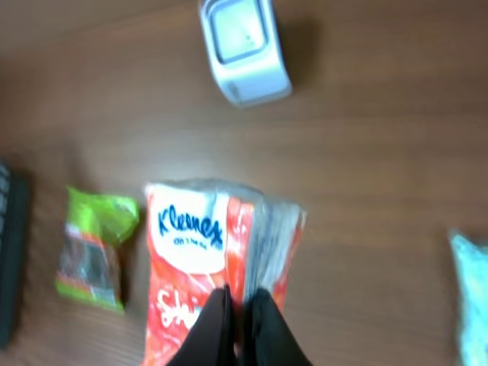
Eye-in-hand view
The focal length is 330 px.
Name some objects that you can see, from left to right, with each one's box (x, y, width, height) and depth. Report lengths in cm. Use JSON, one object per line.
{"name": "green snack bag", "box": [56, 187, 82, 125], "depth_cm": 47.9}
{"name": "white plastic container", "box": [199, 0, 93, 107], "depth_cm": 40.6}

